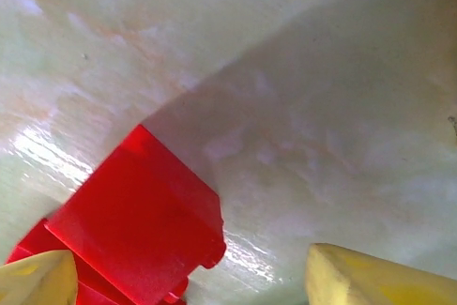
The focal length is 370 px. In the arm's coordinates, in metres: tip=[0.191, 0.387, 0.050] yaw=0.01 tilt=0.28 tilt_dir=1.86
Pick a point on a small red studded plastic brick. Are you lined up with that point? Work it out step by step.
Small red studded plastic brick: at (142, 221)
Where the gripper would land: (192, 246)
Gap right in the picture ≈ -0.014 m
Gap up in the picture ≈ 0.007 m
Picture right, in the arm's axes = (cos(yaw), sin(yaw)) = (cos(0.01), sin(0.01)) = (1.000, 0.010)
Picture up, in the arm's axes = (-sin(yaw), cos(yaw)) = (-0.010, 1.000)
Move = gap right × picture right + gap up × picture up = -0.014 × (1.000, 0.010) + 0.007 × (-0.010, 1.000) = (-0.014, 0.007) m
New position = tip + move = (0.191, 0.387) + (-0.014, 0.007) = (0.177, 0.394) m
Length of the move = √((-0.014)² + 0.007²) = 0.016 m
Lined up (within 0.02 m)? 0.016 < 0.02, so yes
